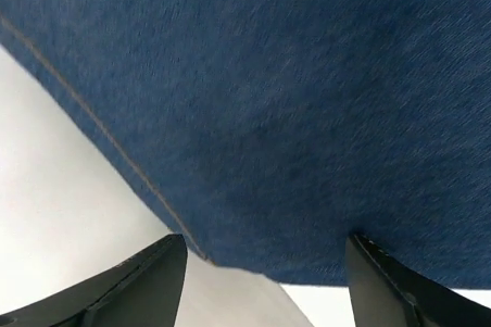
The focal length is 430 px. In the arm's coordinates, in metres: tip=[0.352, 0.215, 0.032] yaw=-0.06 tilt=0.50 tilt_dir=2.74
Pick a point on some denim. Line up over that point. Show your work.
Denim: pixel (292, 91)
Where the gripper would land: (282, 219)
Offset right in the image ≈ 0.004 m
Offset up in the image ≈ 0.052 m
Image right, in the arm's axes = (cos(yaw), sin(yaw)) = (cos(-0.06), sin(-0.06)) = (0.998, -0.060)
Image up, in the arm's axes = (-sin(yaw), cos(yaw)) = (0.060, 0.998)
Move = offset right × image right + offset up × image up = 0.004 × (0.998, -0.060) + 0.052 × (0.060, 0.998) = (0.007, 0.052) m
Target = tip + move = (0.352, 0.215) + (0.007, 0.052) = (0.359, 0.267) m
Distance to move = √(0.007² + 0.052²) = 0.052 m
Lined up before moving (within 0.02 m)? 0.052 ≥ 0.02, so no
